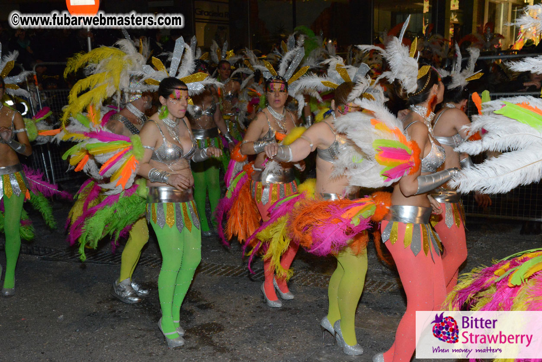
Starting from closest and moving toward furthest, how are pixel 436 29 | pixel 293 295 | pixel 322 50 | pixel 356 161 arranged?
pixel 356 161 → pixel 293 295 → pixel 322 50 → pixel 436 29

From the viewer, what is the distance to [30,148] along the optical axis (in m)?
4.75

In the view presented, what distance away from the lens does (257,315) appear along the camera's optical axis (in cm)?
420

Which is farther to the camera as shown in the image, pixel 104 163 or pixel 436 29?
pixel 436 29

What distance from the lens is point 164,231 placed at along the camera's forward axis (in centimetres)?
355

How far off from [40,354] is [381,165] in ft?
9.05

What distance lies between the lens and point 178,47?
3850mm

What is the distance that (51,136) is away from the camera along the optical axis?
6773 mm

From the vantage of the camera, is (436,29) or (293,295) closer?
(293,295)

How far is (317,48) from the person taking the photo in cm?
707

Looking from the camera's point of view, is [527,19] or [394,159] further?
[394,159]

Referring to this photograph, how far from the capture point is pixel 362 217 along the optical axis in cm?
305

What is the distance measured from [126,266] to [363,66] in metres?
2.66

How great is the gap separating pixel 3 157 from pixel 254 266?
2688 mm

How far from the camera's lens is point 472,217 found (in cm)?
698

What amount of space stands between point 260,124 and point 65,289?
2.49 metres

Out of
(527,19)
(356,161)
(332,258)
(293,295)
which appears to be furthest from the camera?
(332,258)

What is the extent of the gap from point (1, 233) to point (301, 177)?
411 cm

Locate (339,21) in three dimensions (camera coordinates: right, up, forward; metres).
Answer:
(1.92, 4.44, 13.96)

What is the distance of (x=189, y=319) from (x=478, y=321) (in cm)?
255

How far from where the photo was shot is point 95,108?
14.0 ft

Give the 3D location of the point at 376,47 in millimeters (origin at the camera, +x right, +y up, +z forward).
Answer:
(712, 904, 3387)

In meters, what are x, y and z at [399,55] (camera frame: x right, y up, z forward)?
(0.77, 0.75, 2.99)
